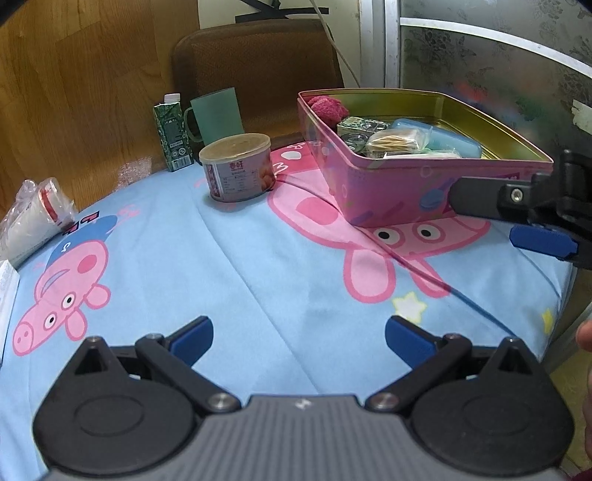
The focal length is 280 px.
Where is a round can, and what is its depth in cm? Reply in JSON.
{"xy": [237, 167], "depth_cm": 27.9}
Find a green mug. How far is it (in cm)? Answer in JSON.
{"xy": [217, 115], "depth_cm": 41.3}
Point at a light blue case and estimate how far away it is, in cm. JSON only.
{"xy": [444, 138], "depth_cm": 33.6}
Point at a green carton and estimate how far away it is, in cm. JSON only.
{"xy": [172, 137], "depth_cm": 39.4}
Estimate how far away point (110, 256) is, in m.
0.26
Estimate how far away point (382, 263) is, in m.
0.22
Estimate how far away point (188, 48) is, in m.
0.36
